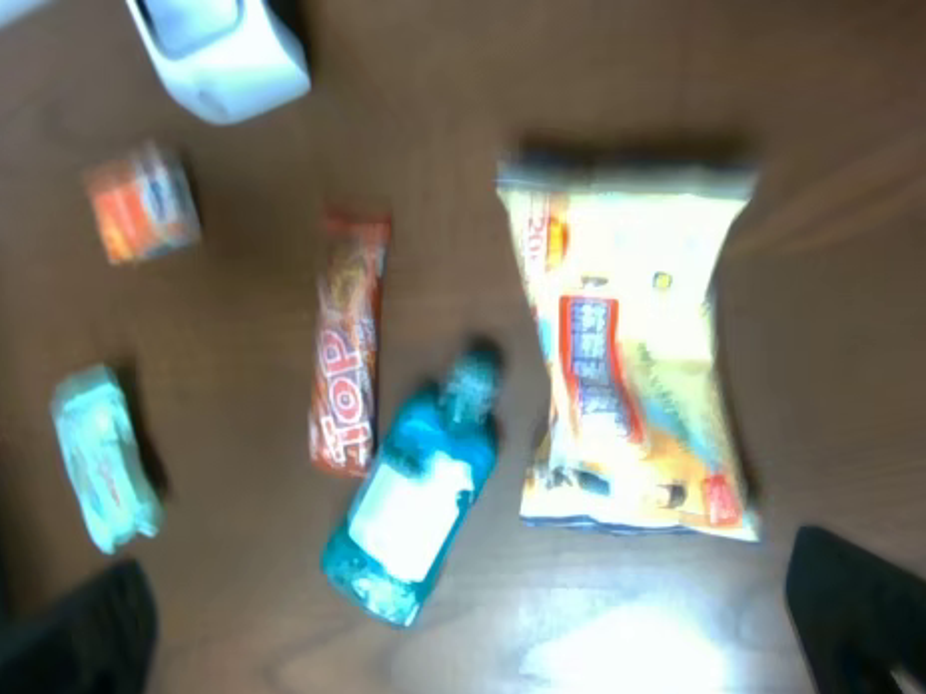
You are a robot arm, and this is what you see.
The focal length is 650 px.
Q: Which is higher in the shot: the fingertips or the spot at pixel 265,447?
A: the spot at pixel 265,447
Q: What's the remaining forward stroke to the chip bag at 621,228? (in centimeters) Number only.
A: 27.2
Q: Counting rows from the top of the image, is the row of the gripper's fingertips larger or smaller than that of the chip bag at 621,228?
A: larger
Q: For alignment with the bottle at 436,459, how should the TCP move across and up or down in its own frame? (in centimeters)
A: left: 1.0; down: 14.8
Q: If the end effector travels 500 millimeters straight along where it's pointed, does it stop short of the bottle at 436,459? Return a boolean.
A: false
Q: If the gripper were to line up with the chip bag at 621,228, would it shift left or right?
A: right
